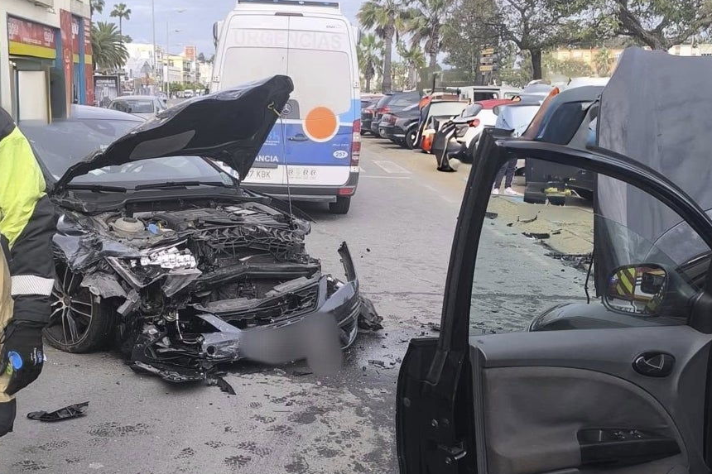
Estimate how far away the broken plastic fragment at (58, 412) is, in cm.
446.9
